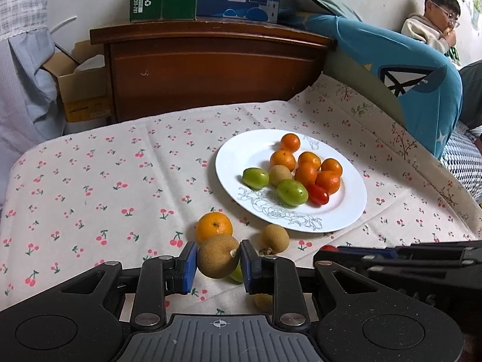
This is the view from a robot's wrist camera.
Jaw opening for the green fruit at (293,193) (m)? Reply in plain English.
It's about 0.035 m across.
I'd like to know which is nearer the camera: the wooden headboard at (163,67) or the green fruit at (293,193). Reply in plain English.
Looks like the green fruit.
